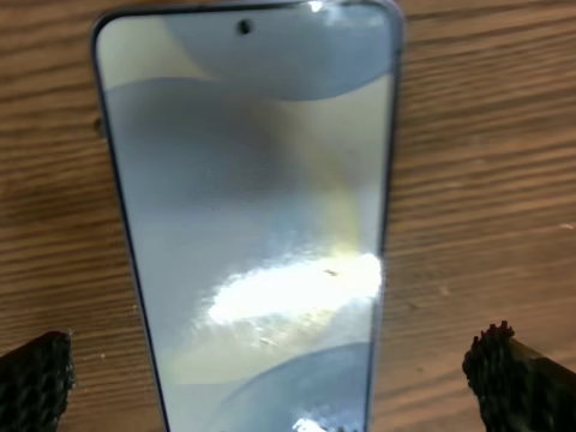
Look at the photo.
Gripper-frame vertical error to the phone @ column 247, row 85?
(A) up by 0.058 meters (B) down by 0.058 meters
(A)
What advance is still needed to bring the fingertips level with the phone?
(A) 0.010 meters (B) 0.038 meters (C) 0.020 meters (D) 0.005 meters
(B)
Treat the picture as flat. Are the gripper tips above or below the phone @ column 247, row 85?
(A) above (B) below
(B)
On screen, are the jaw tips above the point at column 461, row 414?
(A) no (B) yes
(B)
